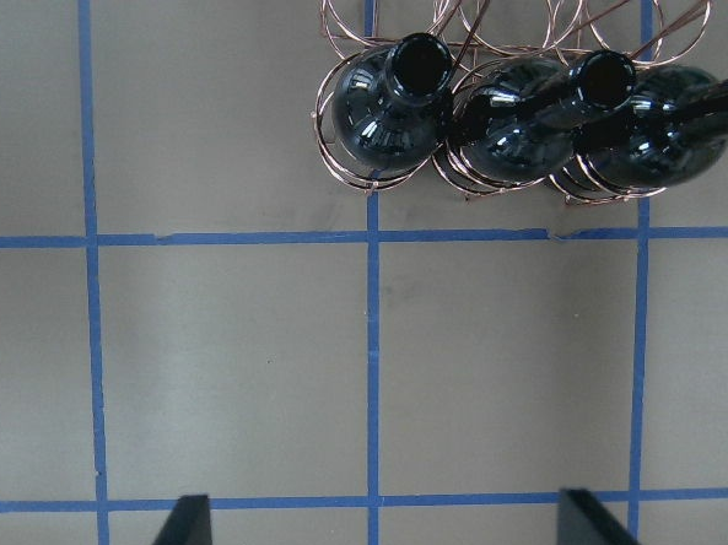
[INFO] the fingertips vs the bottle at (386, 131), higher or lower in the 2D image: lower
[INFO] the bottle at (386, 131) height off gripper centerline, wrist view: up: 13.6 cm
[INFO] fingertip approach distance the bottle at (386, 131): 17.9 cm
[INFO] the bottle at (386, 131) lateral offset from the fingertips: right: 1.5 cm
